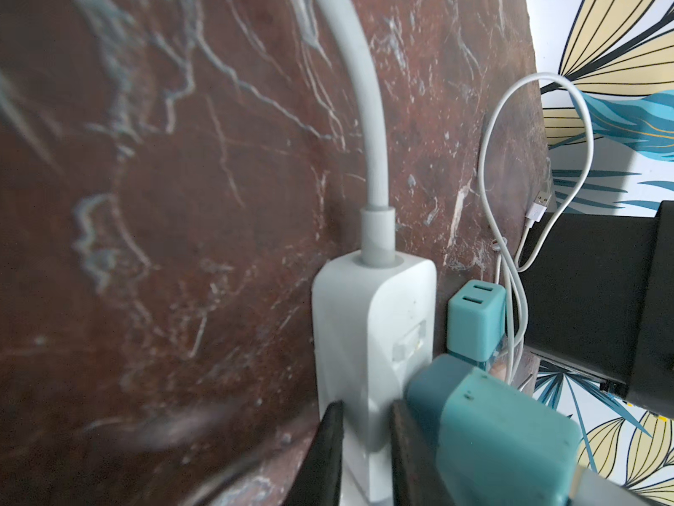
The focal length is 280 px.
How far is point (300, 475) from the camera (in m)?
0.06
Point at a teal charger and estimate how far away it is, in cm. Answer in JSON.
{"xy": [477, 306], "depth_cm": 16.9}
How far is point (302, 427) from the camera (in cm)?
10.0
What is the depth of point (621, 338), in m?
0.24
